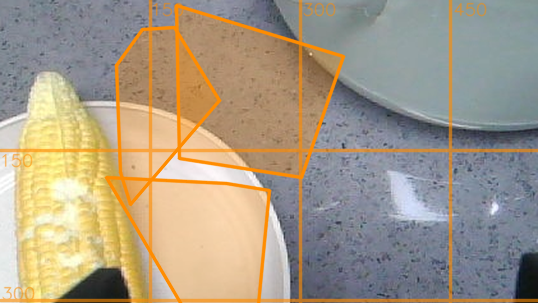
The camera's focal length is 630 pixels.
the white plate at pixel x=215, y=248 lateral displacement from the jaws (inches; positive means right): -2.0
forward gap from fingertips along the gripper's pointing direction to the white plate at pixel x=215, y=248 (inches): 6.9
